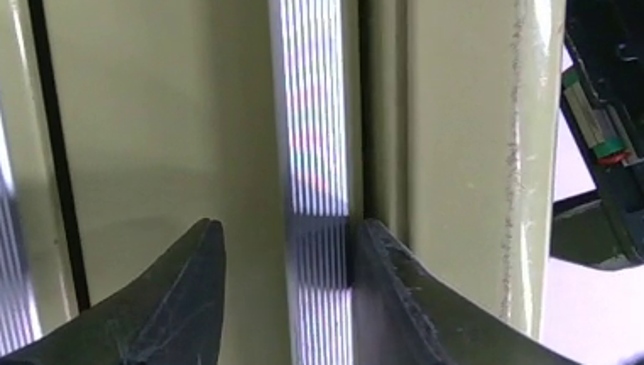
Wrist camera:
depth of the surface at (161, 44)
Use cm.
That's 13.0 cm.

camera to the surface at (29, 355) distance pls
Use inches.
Its depth is about 3.1 in.

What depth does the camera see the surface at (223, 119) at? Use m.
It's 0.135 m away.

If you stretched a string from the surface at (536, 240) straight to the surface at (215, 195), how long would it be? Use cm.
Looks like 6.2 cm.

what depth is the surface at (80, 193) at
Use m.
Roughly 0.140 m from the viewpoint.

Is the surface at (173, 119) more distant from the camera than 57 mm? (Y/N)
Y

